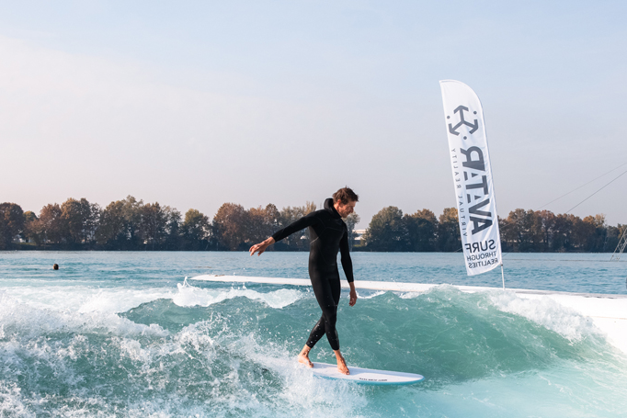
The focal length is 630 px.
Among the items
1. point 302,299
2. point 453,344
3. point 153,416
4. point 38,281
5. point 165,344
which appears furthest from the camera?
point 38,281

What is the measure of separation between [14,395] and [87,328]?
124 centimetres

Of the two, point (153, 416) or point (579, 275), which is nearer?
point (153, 416)

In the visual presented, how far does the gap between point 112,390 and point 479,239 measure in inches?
257

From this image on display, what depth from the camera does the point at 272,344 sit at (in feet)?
24.8

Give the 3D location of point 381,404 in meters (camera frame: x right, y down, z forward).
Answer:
(0.65, 1.88, 5.89)

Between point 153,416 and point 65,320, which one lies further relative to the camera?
point 65,320

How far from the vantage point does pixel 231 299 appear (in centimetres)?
970

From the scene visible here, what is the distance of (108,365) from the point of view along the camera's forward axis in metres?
5.77

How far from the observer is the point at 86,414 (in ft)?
16.6

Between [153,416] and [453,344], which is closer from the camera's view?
[153,416]

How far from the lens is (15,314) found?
6246 millimetres

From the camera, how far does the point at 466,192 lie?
10.1 m

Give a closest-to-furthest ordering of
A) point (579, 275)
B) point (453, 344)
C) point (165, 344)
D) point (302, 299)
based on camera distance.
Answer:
point (165, 344), point (453, 344), point (302, 299), point (579, 275)

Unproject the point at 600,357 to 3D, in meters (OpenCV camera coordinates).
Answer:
(3.89, 2.01, 7.98)

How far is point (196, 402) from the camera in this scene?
5492 millimetres

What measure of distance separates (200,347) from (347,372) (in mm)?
1447

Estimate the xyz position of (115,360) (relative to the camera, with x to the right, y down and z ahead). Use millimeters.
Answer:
(-1750, 1367, 5847)

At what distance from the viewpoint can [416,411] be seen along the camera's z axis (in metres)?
5.85

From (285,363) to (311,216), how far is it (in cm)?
156

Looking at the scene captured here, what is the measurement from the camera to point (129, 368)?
18.9ft

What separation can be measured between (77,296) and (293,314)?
4821mm

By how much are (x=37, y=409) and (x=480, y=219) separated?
7175 millimetres
